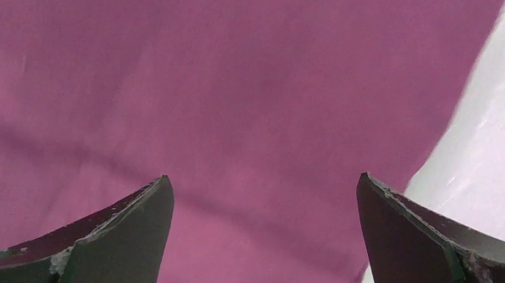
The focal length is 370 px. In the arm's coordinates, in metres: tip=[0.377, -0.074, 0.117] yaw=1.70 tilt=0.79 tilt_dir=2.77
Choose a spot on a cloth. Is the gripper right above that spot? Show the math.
Cloth: pixel (246, 65)
Where the gripper would land: (198, 139)
Offset right in the picture ≈ 0.033 m
Offset up in the picture ≈ 0.046 m
Picture right, in the arm's axes = (cos(yaw), sin(yaw)) = (cos(1.70), sin(1.70)) = (-0.129, 0.992)
Picture up, in the arm's axes = (-sin(yaw), cos(yaw)) = (-0.992, -0.129)
Move = offset right × picture right + offset up × picture up = 0.033 × (-0.129, 0.992) + 0.046 × (-0.992, -0.129) = (-0.050, 0.027) m
Target = tip + move = (0.377, -0.074) + (-0.050, 0.027) = (0.327, -0.047) m
Distance to move = √((-0.050)² + 0.027²) = 0.057 m
Lined up (within 0.02 m)? 0.057 ≥ 0.02, so no
